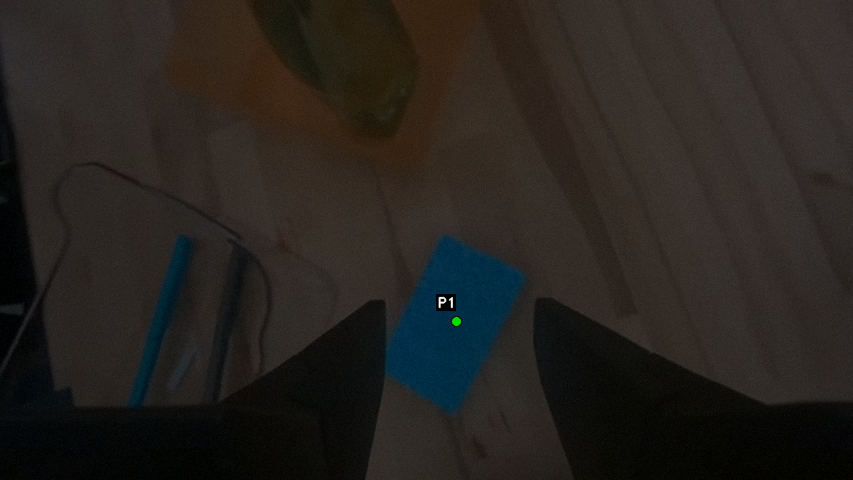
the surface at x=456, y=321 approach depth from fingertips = 15.6 centimeters.
